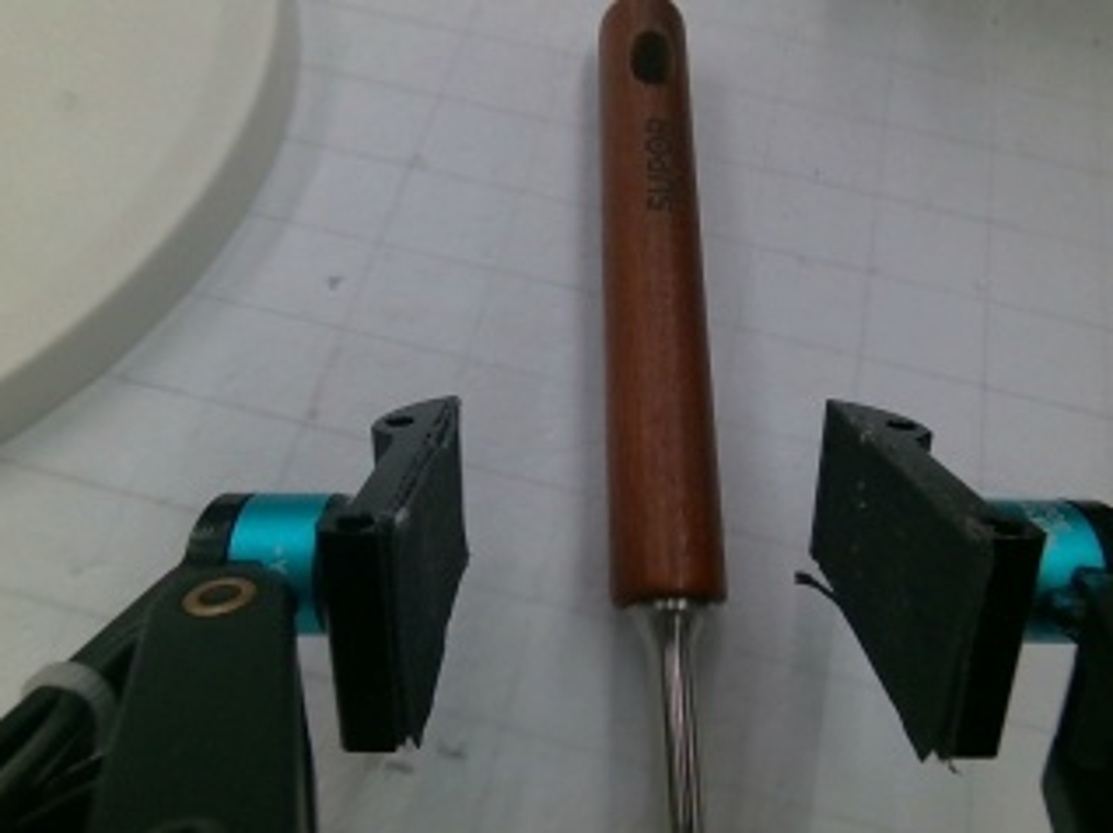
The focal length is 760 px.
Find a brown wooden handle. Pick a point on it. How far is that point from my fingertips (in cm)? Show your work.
Where the fingertips would meet: at (636, 461), depth ≈ 11.2 cm
Brown wooden handle: at (663, 428), depth ≈ 11.8 cm
Ahead = object depth − fingertip depth = 11.8 − 11.2 = 0.6 cm
Right of the fingertips ≈ 0.5 cm
Down from the fingertips ≈ -0.5 cm
Total distance = √(ahead² + right² + down²) = √(0.6² + 0.5² + (-0.5)²) = 0.9 cm
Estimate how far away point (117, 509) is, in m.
0.126
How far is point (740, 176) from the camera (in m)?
0.160
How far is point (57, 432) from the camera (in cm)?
13.0
